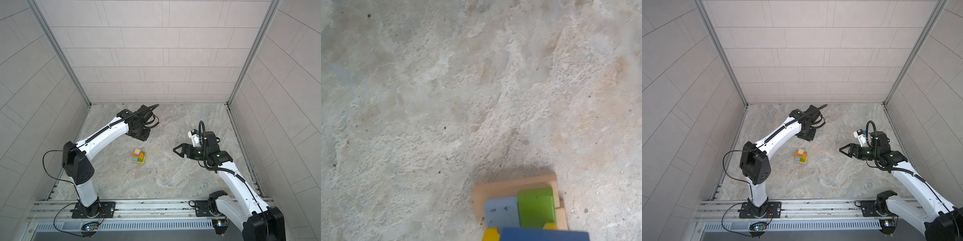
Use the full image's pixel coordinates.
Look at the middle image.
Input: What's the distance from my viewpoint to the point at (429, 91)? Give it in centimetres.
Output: 25.7 centimetres.
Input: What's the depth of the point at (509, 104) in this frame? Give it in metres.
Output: 0.243 metres.
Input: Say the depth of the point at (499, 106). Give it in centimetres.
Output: 24.5 centimetres.
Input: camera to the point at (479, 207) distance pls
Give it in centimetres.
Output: 25.0 centimetres.
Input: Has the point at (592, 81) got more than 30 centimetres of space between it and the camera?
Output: No.
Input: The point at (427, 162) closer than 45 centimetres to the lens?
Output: Yes.
